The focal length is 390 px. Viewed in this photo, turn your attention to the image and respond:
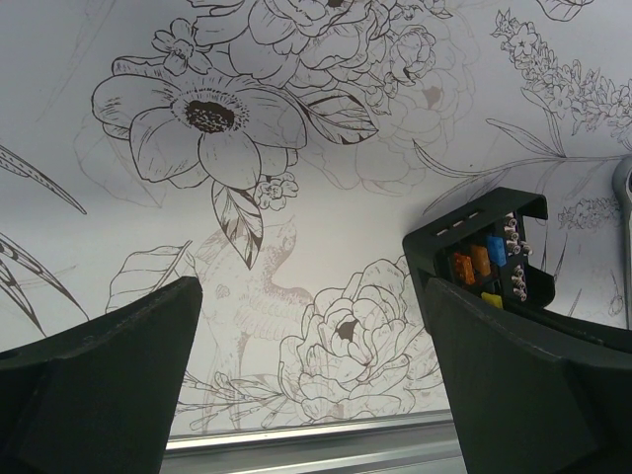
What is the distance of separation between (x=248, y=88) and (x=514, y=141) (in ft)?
0.598

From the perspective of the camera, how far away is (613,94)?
28.1 cm

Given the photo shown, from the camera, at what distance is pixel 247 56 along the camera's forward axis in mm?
186

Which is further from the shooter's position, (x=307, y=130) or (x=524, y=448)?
(x=307, y=130)

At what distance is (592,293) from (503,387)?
1.064ft

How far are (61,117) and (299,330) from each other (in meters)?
0.166

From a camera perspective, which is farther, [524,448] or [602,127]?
[602,127]

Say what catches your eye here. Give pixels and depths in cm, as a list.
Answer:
- box (474, 247): 23.6 cm
- metal rail (296, 444): 27.1 cm

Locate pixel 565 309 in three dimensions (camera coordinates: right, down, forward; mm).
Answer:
(216, 62, 333)

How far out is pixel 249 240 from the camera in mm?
213

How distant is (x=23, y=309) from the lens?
0.182m

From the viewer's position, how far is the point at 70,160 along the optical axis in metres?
0.172

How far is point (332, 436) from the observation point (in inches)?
11.01

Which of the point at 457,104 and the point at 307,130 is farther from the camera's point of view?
the point at 457,104

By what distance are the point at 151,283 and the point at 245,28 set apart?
135 millimetres

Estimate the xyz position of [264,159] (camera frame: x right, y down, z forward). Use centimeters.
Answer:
(-2.7, -4.1, 20.3)

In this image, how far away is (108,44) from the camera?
0.165 meters

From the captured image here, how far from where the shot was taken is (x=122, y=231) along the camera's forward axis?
18.8cm
